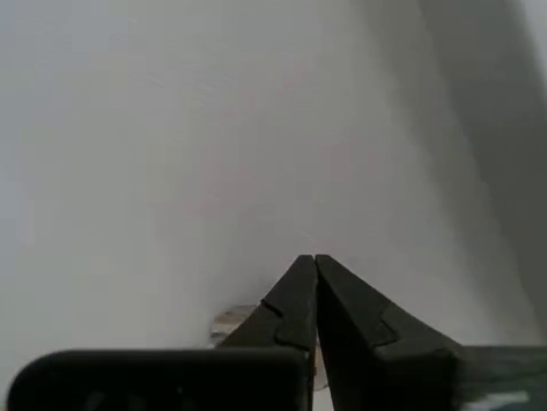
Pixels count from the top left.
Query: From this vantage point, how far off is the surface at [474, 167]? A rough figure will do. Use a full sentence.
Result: Seen from the camera, the surface at [474, 167] lies at a depth of 11 cm.
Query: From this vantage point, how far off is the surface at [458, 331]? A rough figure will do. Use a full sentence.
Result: Seen from the camera, the surface at [458, 331] lies at a depth of 12 cm.
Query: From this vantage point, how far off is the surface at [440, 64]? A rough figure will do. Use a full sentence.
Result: Seen from the camera, the surface at [440, 64] lies at a depth of 10 cm.
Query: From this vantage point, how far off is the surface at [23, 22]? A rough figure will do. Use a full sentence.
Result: Seen from the camera, the surface at [23, 22] lies at a depth of 12 cm.
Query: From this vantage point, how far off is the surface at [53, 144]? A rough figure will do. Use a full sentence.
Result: Seen from the camera, the surface at [53, 144] lies at a depth of 13 cm.
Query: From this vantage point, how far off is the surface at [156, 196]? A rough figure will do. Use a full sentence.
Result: Seen from the camera, the surface at [156, 196] lies at a depth of 13 cm.
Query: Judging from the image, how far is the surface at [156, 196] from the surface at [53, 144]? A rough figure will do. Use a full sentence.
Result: Between the surface at [156, 196] and the surface at [53, 144], the distance is 4 cm.
